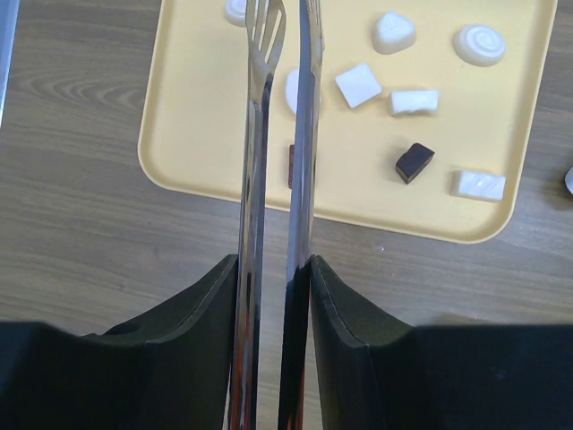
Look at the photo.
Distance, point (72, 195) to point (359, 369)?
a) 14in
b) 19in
a) 14in
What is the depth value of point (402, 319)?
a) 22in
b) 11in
b) 11in
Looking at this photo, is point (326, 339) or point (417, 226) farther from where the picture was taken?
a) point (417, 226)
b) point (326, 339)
a) point (417, 226)
